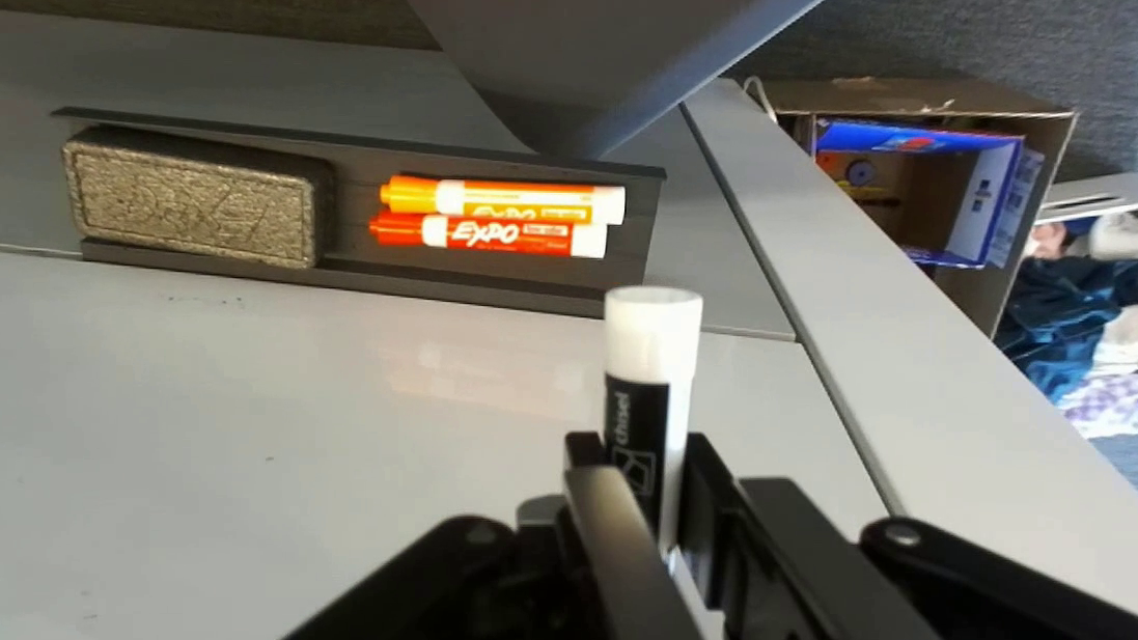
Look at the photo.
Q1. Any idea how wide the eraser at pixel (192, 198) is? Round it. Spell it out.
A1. six centimetres

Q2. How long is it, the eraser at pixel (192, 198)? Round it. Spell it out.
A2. thirteen centimetres

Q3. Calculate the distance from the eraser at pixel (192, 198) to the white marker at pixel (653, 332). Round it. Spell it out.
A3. thirty-two centimetres

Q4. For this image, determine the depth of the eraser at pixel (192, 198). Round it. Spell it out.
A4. thirty-eight centimetres

